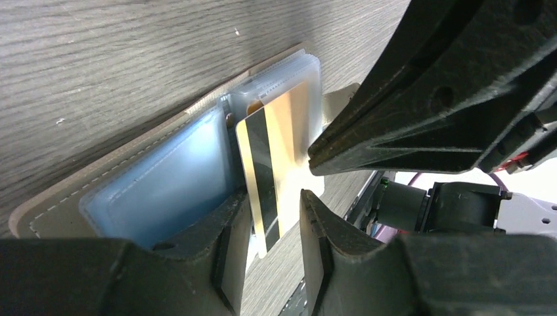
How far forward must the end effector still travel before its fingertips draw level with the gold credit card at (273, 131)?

approx. 14 mm

